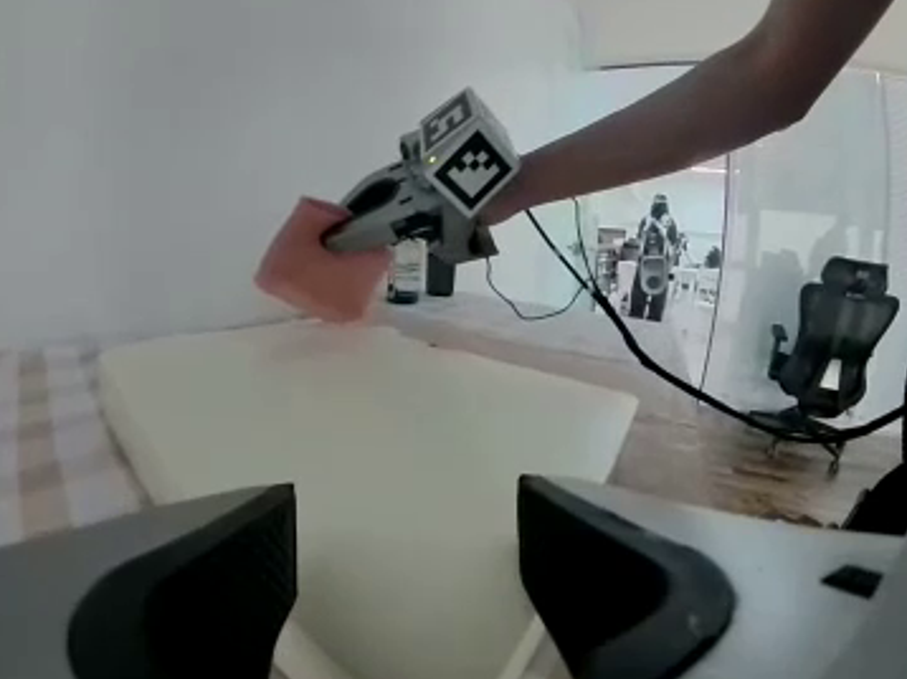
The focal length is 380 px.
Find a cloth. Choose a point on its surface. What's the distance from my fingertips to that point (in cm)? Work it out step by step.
Where the fingertips would meet: pixel (439, 464), depth ≈ 11.0 cm
Cloth: pixel (315, 262), depth ≈ 37.0 cm
Forward = object depth − fingertip depth = 37.0 − 11.0 = 26.0 cm
Right of the fingertips ≈ -10.5 cm
Down from the fingertips ≈ -8.0 cm
Straight-line distance = √(forward² + right² + down²) = √(26.0² + (-10.5)² + (-8.0)²) = 29.2 cm
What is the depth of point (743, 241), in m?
2.093
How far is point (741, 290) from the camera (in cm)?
211.8
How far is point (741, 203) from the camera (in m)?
2.085
